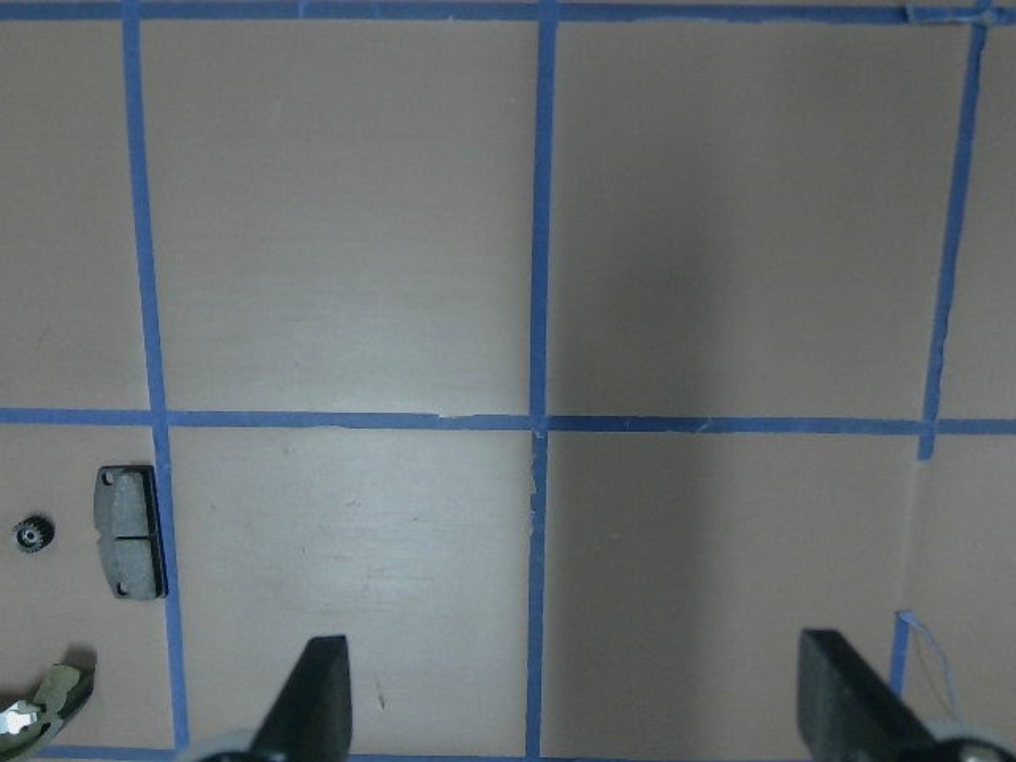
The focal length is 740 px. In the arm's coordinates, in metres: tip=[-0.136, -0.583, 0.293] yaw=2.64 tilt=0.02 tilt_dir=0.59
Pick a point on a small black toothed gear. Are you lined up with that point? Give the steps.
Small black toothed gear: pixel (37, 531)
Going straight down, the gripper lands at: (541, 411)
Gap right in the picture ≈ -0.323 m
Gap up in the picture ≈ -0.071 m
Picture right, in the arm's axes = (cos(yaw), sin(yaw)) = (cos(2.64), sin(2.64)) = (-0.877, 0.481)
Picture up, in the arm's axes = (-sin(yaw), cos(yaw)) = (-0.481, -0.877)
Move = gap right * picture right + gap up * picture up = -0.323 * (-0.877, 0.481) + (-0.071) * (-0.481, -0.877) = (0.317, -0.093) m
New position = tip + move = (-0.136, -0.583) + (0.317, -0.093) = (0.181, -0.676) m
Length of the move = sqrt(0.317^2 + (-0.093)^2) = 0.330 m
Lined up (within 0.02 m)? 0.330 >= 0.02, so no
